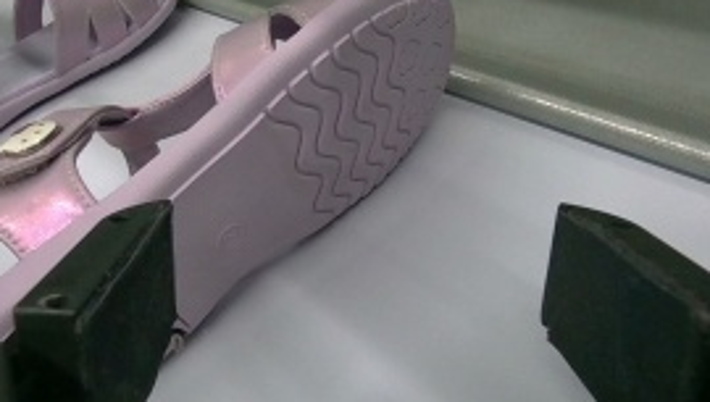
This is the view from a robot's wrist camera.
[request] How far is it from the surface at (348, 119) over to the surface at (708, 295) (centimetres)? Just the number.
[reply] 10.2
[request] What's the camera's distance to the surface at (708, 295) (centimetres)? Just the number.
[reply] 7.2
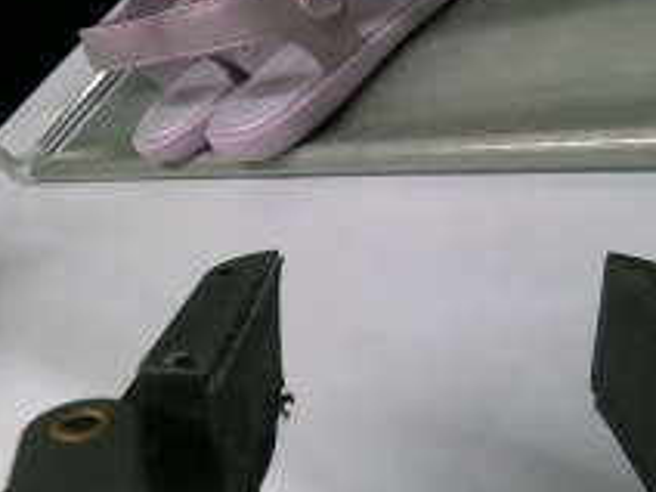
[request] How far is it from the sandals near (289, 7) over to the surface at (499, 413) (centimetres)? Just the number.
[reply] 15.0
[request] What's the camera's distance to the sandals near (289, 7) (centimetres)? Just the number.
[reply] 22.5
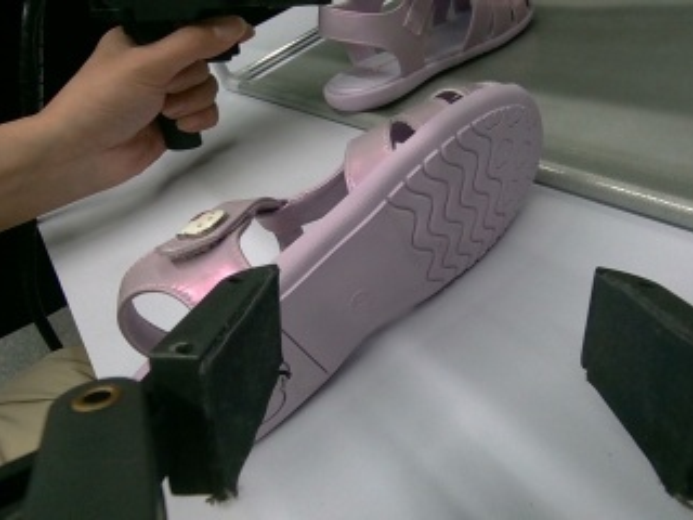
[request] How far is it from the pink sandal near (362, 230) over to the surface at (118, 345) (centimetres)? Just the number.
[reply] 15.9
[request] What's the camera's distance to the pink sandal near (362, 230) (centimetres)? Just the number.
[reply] 14.1
